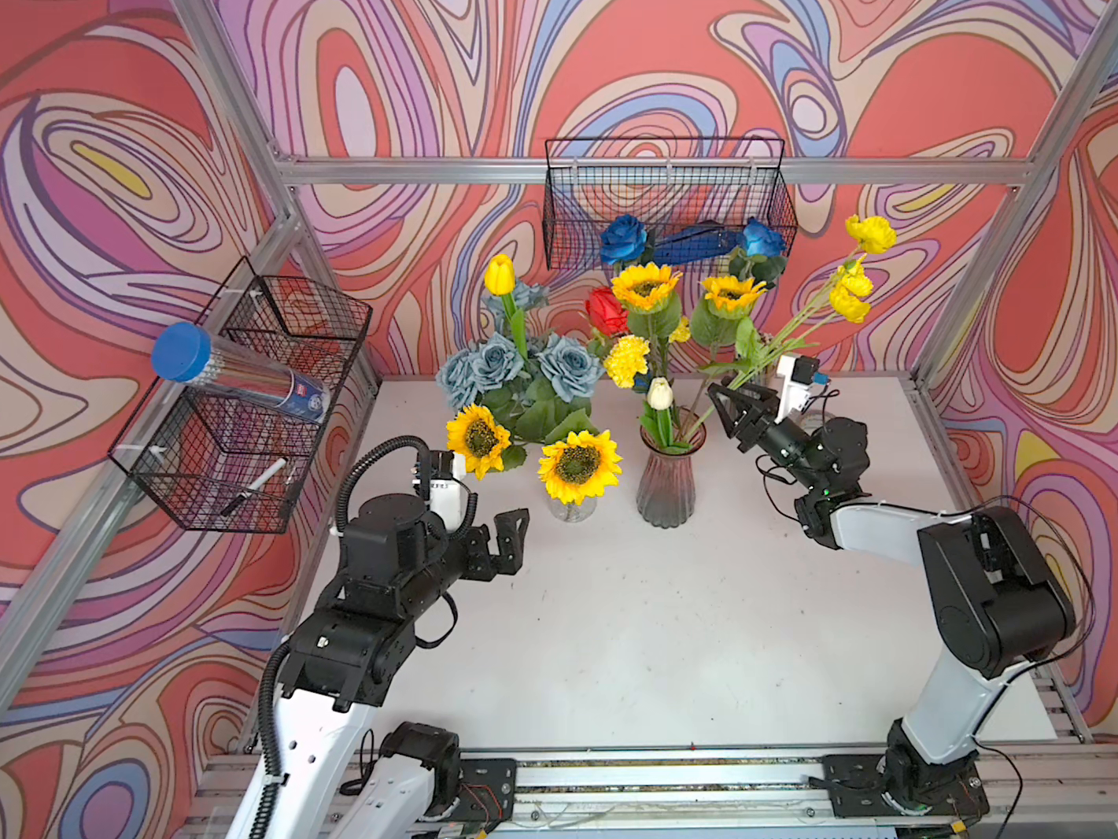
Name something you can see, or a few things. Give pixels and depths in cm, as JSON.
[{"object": "blue capped pencil tube", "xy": [193, 355], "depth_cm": 62.4}, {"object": "blue object in basket", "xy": [691, 244], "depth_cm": 92.0}]
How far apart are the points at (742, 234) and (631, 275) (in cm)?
16.8
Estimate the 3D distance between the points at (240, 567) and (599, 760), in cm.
58.9
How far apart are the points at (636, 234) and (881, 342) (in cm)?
69.8
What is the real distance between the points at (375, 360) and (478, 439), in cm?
61.8
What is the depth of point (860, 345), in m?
1.222
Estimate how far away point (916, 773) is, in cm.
65.9
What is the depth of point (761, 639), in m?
0.881
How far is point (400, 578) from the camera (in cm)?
50.7
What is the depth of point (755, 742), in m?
0.791
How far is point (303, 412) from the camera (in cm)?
77.9
